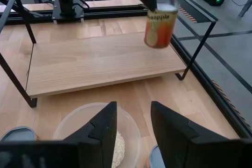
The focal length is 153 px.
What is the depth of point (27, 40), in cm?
53.5
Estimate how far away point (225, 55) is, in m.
1.995
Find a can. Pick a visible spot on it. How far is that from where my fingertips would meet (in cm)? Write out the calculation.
Where the fingertips would meet: pixel (137, 109), depth ≈ 10.9 cm
Can: pixel (160, 27), depth ≈ 33.8 cm
Forward = object depth − fingertip depth = 33.8 − 10.9 = 22.9 cm
Right of the fingertips ≈ 7.5 cm
Down from the fingertips ≈ -14.4 cm
Straight-line distance = √(forward² + right² + down²) = √(22.9² + 7.5² + (-14.4)²) = 28.1 cm
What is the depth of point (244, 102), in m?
1.496
